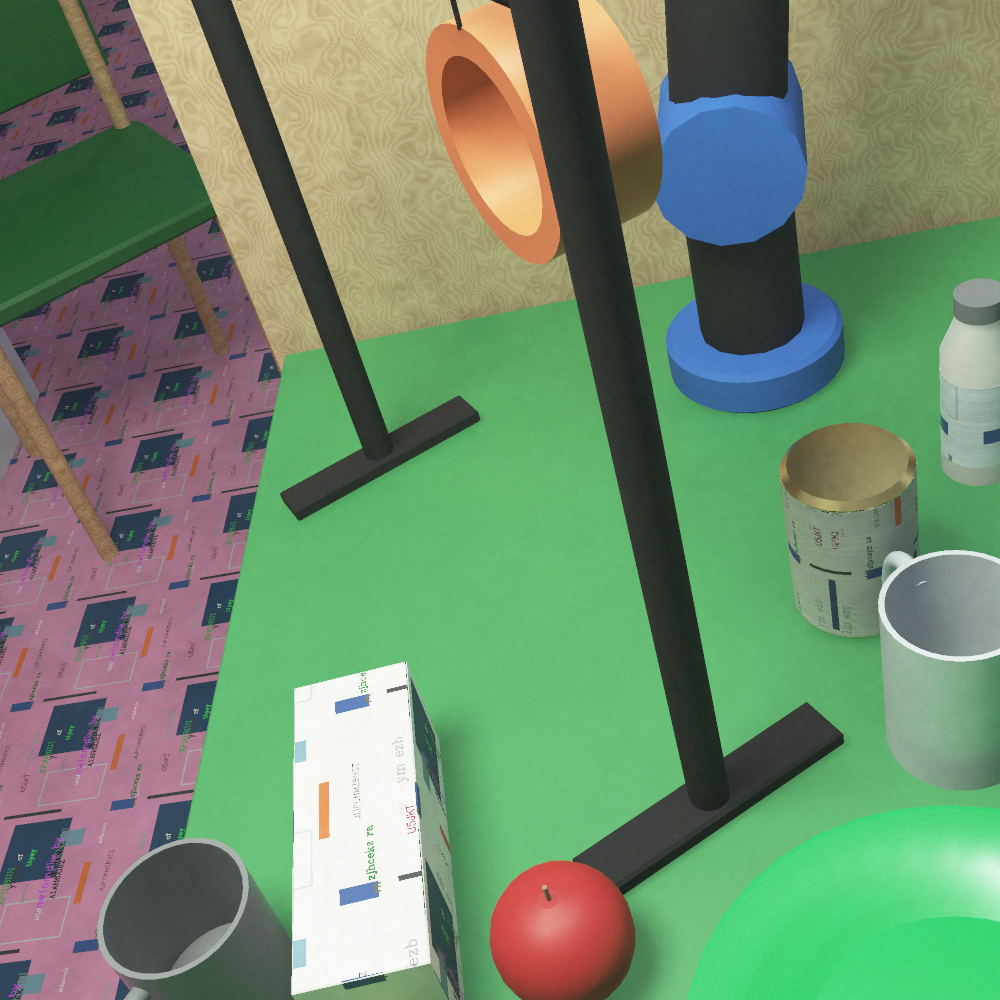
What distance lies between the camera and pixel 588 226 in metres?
0.478

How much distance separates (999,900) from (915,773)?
0.084 meters

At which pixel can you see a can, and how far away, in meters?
[847,521], 0.721 meters

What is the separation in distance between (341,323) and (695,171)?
26.2cm

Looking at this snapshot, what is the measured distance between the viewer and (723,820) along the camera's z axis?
708 millimetres

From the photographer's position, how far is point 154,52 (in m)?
0.992

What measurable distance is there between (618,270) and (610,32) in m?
0.090

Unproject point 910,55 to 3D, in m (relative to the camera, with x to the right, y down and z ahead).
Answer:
(0.306, -0.331, 0.994)

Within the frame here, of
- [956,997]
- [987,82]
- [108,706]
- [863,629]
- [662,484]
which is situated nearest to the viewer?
[662,484]

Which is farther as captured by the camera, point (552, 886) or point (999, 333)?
point (999, 333)

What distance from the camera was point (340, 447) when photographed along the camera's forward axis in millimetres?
1045

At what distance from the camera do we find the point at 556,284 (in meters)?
1.124

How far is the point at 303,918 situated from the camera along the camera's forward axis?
0.641 m

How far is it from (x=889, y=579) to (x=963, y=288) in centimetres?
21.7

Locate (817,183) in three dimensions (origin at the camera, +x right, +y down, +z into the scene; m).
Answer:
(0.253, -0.252, 1.063)

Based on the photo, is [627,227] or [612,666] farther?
[627,227]

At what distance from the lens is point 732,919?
652 millimetres

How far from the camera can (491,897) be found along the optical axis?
0.713 metres
